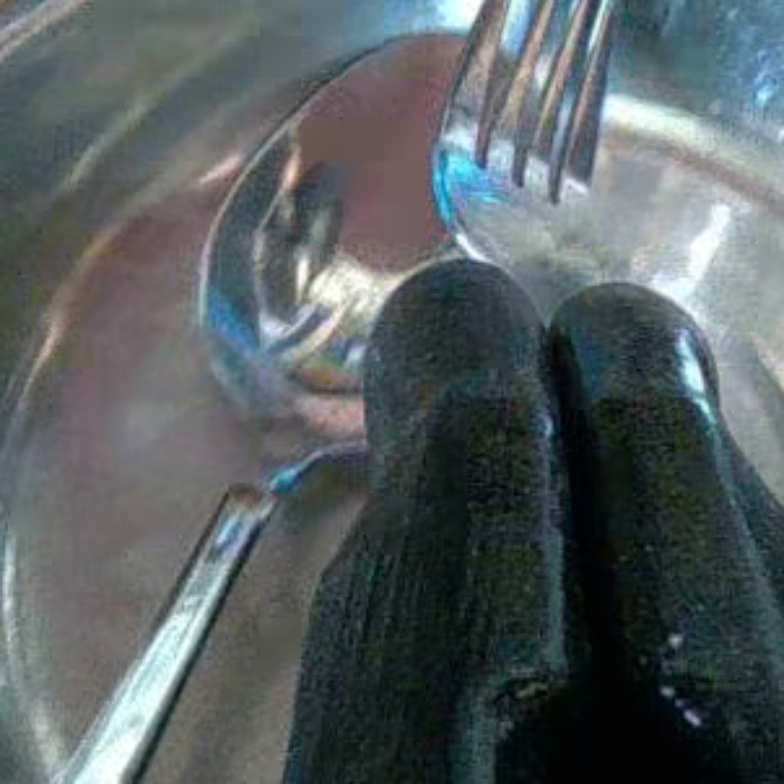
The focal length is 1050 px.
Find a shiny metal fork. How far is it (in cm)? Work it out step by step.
Location: (538, 105)
Opposite edges: (467, 37), (603, 79)
Size in pixels = √((603 - 467)² + (79 - 37)²) = 142 px
Real size ≈ 2.1 cm
Distance from the camera = focal length · real size / size in pixels = 1050 · 2.1 / 142 = 15.5 cm
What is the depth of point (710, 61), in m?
0.162
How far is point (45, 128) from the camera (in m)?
0.140
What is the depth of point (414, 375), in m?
0.083
